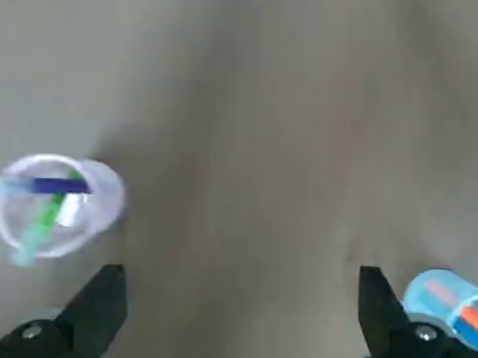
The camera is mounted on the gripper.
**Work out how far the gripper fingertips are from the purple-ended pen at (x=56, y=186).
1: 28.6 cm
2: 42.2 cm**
1

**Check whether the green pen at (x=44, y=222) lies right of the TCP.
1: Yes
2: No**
2

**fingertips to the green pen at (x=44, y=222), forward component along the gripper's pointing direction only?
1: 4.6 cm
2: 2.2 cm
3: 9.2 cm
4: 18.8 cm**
4

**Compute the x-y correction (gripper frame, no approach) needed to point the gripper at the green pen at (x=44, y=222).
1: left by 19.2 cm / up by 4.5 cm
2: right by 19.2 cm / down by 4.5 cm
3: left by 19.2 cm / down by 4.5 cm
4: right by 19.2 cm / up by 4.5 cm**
3

